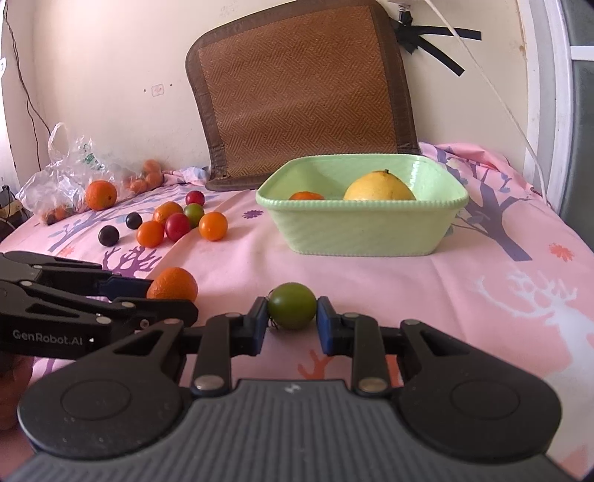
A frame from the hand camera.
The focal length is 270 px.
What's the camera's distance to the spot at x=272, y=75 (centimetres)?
42.6 centimeters
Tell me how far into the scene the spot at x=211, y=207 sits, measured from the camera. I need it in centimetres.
37.2 centimeters
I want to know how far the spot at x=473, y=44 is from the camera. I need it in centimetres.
31.4 centimeters
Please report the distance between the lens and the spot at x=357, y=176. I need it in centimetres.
33.1 centimeters
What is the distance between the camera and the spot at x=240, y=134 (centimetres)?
49.3 centimeters
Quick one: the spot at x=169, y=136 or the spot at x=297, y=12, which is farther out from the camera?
the spot at x=169, y=136
